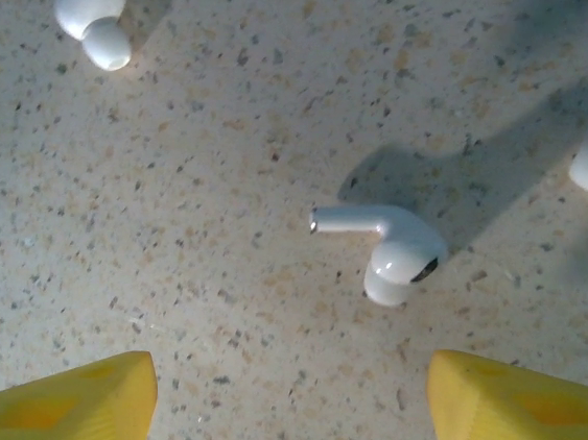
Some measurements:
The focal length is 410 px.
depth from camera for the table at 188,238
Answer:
around 12.3 centimeters
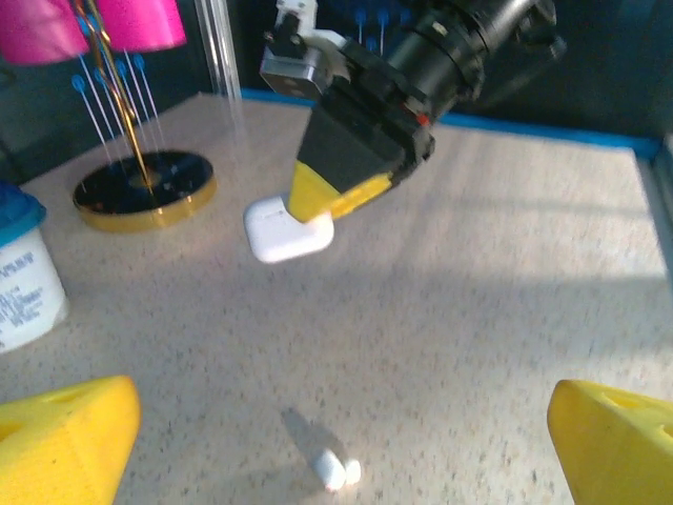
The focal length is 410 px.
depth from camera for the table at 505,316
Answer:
around 32.1 centimeters
